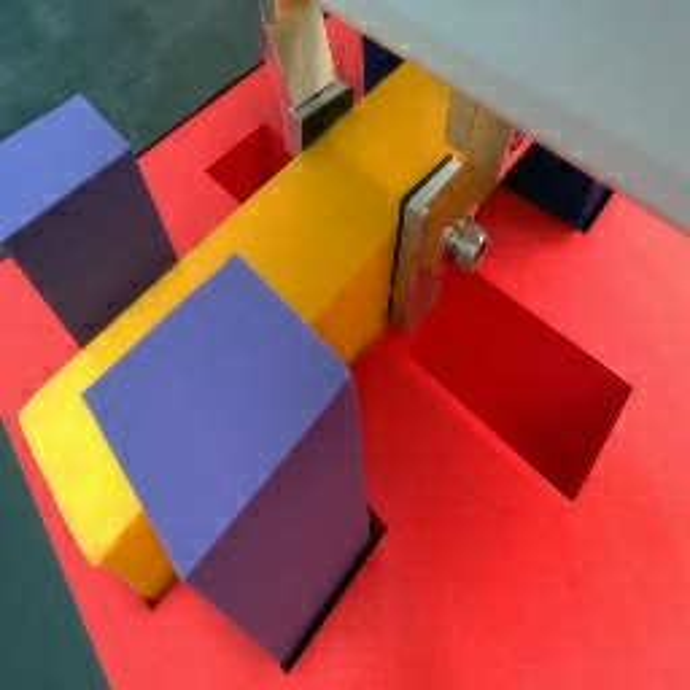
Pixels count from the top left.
From where the picture was taken, the surface at <133, 508> is about 82 mm away.
The 3D distance between the surface at <653, 446> and the surface at <208, 659> comes to 117 mm.
From the viewpoint of this photo, the surface at <208, 659> is 96 mm away.
From the viewpoint of this photo, the surface at <497, 599> is 95 mm away.
